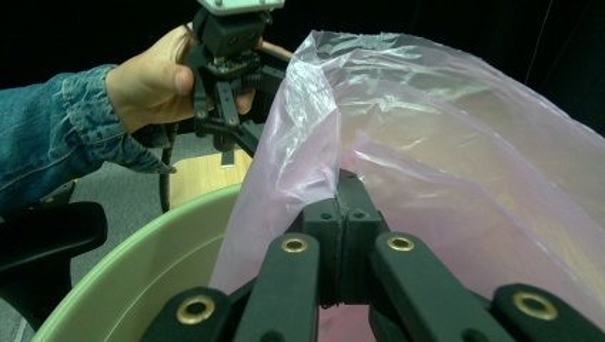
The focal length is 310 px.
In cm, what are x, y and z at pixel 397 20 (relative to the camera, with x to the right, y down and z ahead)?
(39.5, -62.4, 126.7)

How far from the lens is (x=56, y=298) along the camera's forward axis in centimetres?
43.8

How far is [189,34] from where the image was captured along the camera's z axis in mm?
268

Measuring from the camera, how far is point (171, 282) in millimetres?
174

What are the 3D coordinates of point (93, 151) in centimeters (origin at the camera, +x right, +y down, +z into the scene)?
(-21.0, -2.0, 31.0)

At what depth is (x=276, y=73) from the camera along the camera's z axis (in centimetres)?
26.7

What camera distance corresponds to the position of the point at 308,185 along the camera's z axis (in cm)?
9.5

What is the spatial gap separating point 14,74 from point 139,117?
3.604 ft

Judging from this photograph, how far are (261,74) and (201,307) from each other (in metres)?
0.241

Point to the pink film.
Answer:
[443,143]

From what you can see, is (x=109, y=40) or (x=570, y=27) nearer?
(x=109, y=40)

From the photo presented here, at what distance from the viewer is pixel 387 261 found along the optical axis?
6.6 centimetres

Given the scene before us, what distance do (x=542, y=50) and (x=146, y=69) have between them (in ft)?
5.148

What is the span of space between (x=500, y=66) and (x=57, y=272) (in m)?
1.682

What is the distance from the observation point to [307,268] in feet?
0.206

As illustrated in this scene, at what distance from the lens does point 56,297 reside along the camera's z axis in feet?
1.433

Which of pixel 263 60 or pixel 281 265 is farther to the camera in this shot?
pixel 263 60

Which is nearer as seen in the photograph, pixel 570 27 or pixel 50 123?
pixel 50 123
